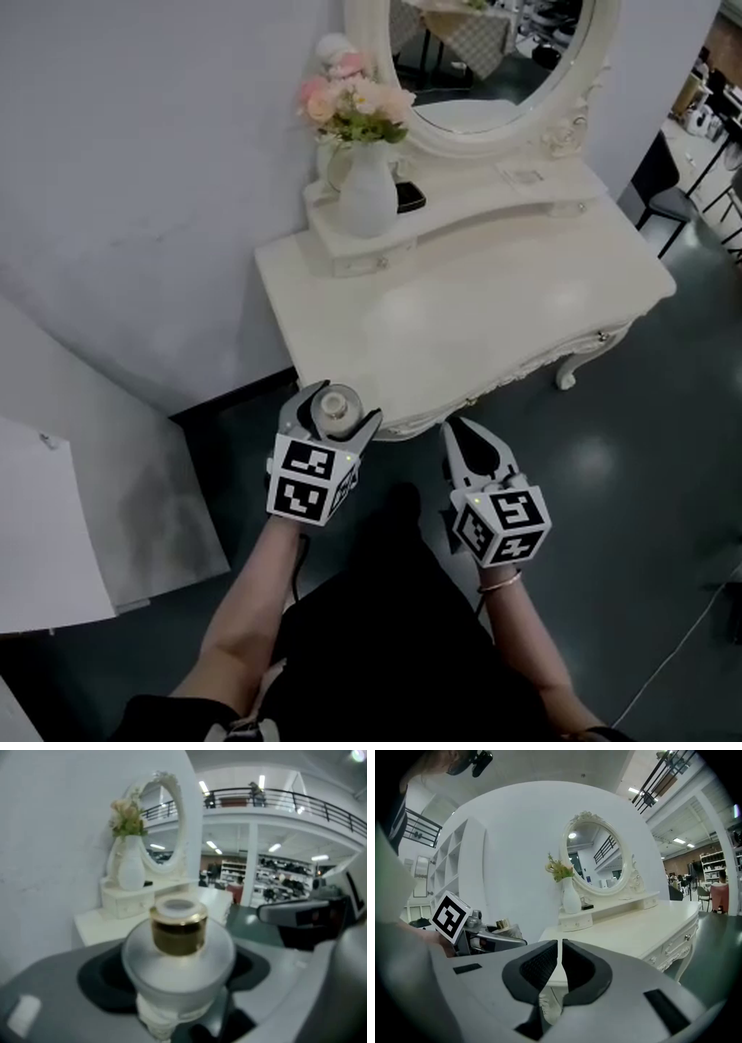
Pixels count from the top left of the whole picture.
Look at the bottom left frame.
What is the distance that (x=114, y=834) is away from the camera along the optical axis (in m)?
0.278

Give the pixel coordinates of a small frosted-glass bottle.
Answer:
[178, 960]

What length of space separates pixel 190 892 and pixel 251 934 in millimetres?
1388

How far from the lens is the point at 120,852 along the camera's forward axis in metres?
0.334

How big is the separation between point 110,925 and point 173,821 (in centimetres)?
354.5

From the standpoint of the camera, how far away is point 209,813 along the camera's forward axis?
2.646 meters

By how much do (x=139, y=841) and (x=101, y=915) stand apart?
1.027ft

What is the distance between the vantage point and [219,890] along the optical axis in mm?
926

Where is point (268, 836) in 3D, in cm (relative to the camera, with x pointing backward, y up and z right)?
(-250.7, 181.1, 275.1)

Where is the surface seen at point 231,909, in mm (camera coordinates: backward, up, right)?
(-2532, -335, 1216)

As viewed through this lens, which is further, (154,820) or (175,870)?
(154,820)

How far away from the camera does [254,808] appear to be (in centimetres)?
195.2

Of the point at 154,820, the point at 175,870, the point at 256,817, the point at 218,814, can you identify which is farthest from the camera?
the point at 154,820

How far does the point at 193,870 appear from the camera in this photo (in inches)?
47.54

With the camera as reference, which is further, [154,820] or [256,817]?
[154,820]

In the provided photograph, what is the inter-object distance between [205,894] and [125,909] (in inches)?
21.78

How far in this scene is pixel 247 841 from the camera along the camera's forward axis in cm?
358.8

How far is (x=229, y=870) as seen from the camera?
15.479ft
